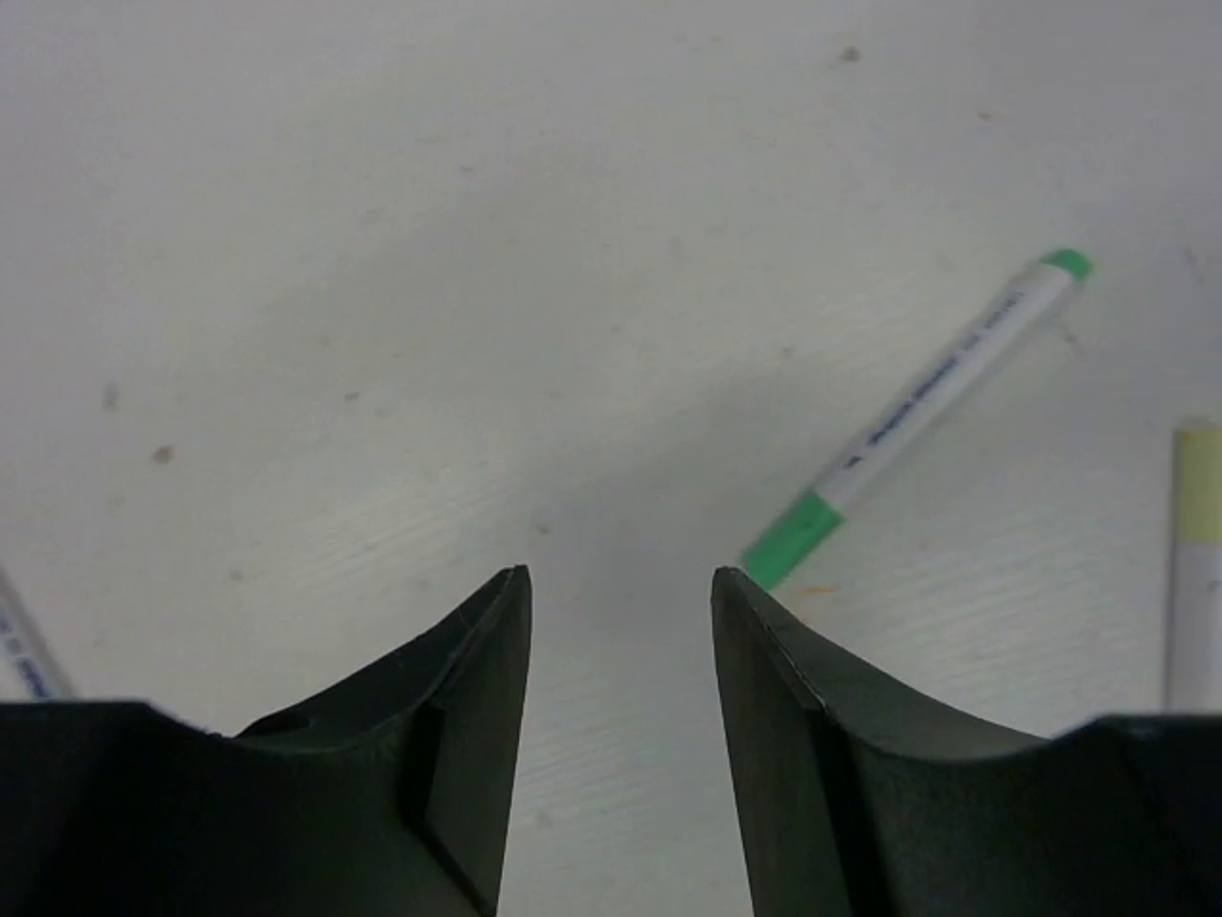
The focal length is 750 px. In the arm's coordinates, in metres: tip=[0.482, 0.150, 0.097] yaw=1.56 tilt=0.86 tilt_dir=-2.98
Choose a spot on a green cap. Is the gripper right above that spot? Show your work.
Green cap: at (787, 543)
Spot straight below the gripper: (674, 519)
Error right in the image ≈ 0.034 m
Error up in the image ≈ -0.007 m
Image right, in the arm's axes = (cos(yaw), sin(yaw)) = (cos(1.56), sin(1.56)) = (0.011, 1.000)
Image up, in the arm's axes = (-sin(yaw), cos(yaw)) = (-1.000, 0.011)
Move = error right · image right + error up · image up = 0.034 · (0.011, 1.000) + (-0.007) · (-1.000, 0.011) = (0.007, 0.034) m
Target = tip + move = (0.482, 0.150) + (0.007, 0.034) = (0.489, 0.184) m
Length of the move = √(0.007² + 0.034²) = 0.035 m
Lined up (within 0.02 m)? 0.035 ≥ 0.02, so no
